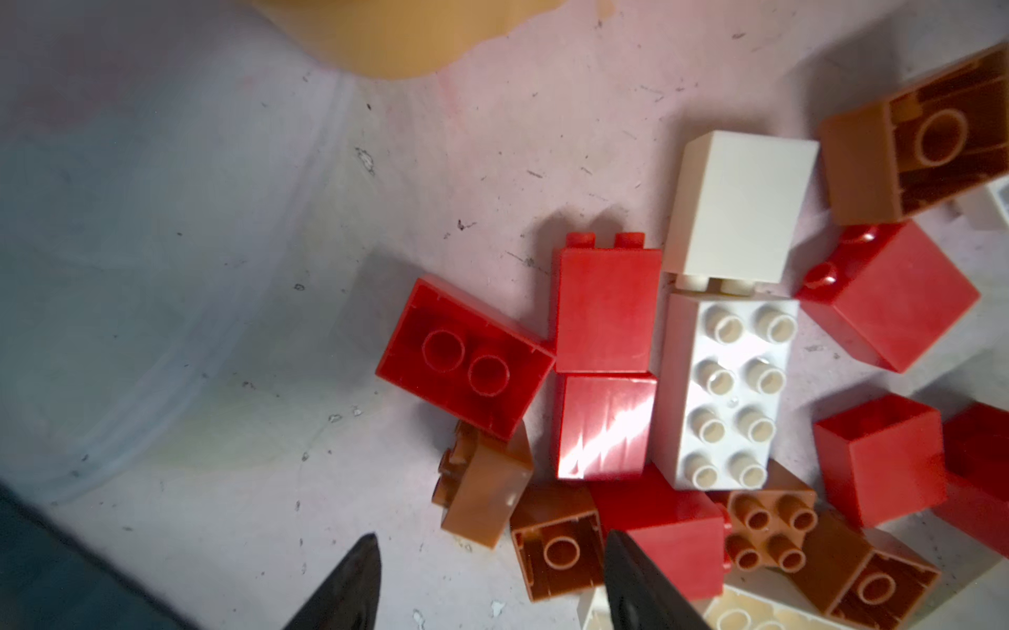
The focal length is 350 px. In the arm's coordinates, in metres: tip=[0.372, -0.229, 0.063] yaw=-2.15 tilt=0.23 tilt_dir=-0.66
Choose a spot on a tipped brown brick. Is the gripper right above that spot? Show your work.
Tipped brown brick: at (483, 490)
Going straight down, the gripper lands at: (492, 486)
Offset right in the picture ~ -0.003 m
Offset up in the picture ~ -0.001 m
Picture right, in the arm's axes = (cos(yaw), sin(yaw)) = (cos(-2.15), sin(-2.15)) = (-0.547, -0.837)
Picture up, in the arm's axes = (-sin(yaw), cos(yaw)) = (0.837, -0.547)
Move = offset right * picture right + offset up * picture up = -0.003 * (-0.547, -0.837) + (-0.001) * (0.837, -0.547) = (0.001, 0.003) m
New position = tip + move = (0.372, -0.229) + (0.001, 0.003) = (0.373, -0.226) m
Length of the move = sqrt(0.001**2 + 0.003**2) = 0.003 m
Lined up (within 0.02 m)? 0.003 < 0.02, so yes
